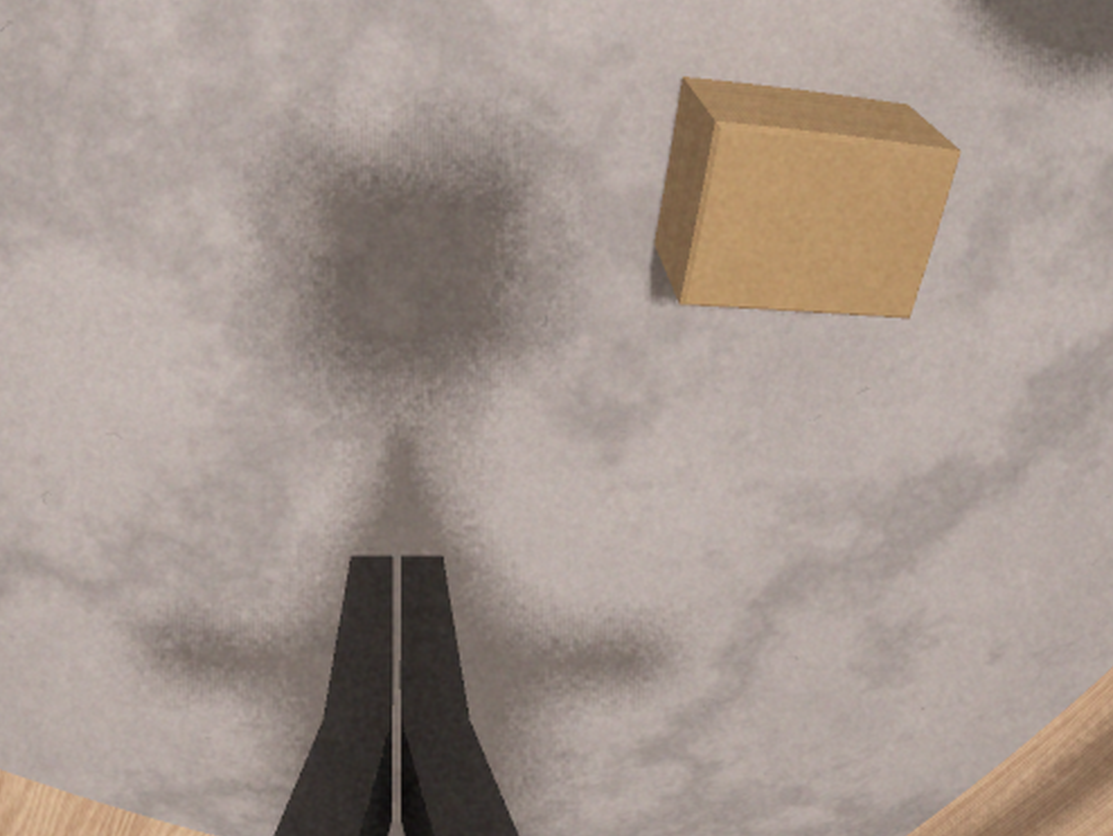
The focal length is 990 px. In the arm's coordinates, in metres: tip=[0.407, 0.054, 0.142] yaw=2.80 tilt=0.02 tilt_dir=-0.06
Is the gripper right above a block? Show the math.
Block: at (800, 199)
Going straight down, the gripper lands at: (408, 257)
Error right in the picture ≈ 0.069 m
Error up in the picture ≈ 0.028 m
Picture right, in the arm's axes = (cos(yaw), sin(yaw)) = (cos(2.80), sin(2.80)) = (-0.942, 0.335)
Picture up, in the arm's axes = (-sin(yaw), cos(yaw)) = (-0.335, -0.942)
Move = error right × picture right + error up × picture up = 0.069 × (-0.942, 0.335) + 0.028 × (-0.335, -0.942) = (-0.074, -0.003) m
Goal = tip + move = (0.407, 0.054) + (-0.074, -0.003) = (0.333, 0.051) m
Length of the move = √((-0.074)² + (-0.003)²) = 0.074 m
Lined up (within 0.02 m)? 0.074 ≥ 0.02, so no
